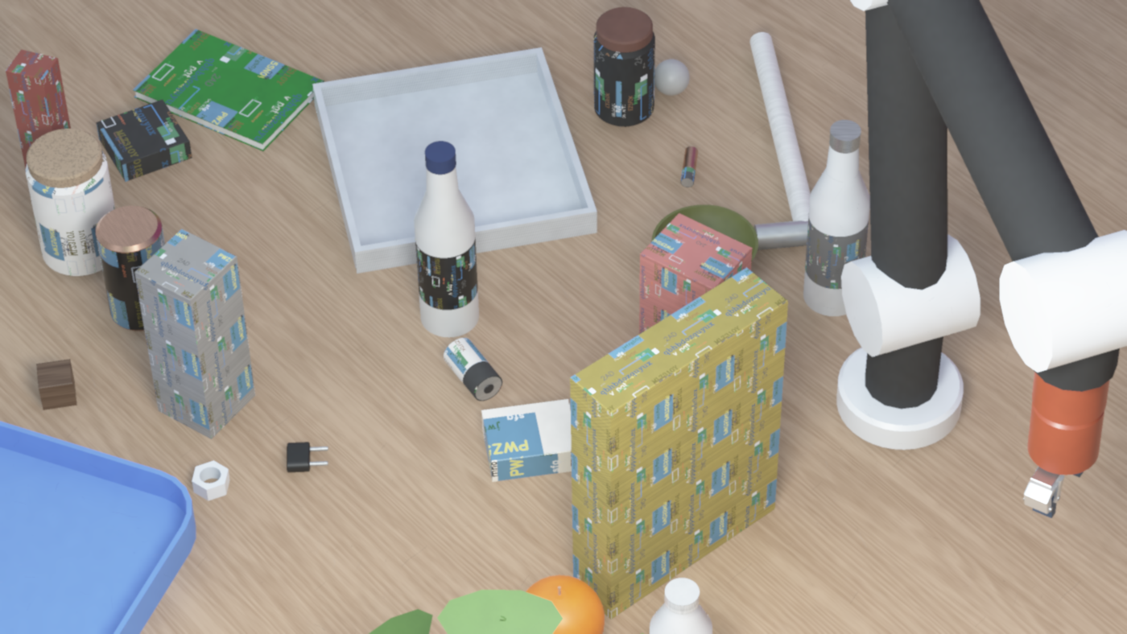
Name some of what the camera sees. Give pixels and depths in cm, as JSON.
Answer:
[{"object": "book", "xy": [229, 89], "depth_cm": 319.9}]

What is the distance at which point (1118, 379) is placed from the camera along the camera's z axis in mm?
2903

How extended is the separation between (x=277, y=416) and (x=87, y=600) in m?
0.28

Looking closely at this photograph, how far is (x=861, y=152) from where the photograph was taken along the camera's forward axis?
3134mm

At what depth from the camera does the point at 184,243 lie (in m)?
2.77

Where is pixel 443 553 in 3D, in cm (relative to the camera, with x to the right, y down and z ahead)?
(-11.4, 22.5, 276.0)

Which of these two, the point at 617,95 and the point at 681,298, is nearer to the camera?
the point at 681,298

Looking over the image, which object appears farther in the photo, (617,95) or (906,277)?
(617,95)

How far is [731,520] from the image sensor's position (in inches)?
108.13

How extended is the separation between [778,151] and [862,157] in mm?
94

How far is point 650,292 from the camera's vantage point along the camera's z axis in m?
2.83

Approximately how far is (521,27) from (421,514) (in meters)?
0.72

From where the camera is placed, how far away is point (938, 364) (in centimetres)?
281.7

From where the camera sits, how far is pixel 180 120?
318.3 cm

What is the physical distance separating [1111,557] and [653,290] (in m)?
0.51

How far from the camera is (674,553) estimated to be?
2712mm

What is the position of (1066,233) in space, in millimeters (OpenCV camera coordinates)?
(411, -68, 2373)
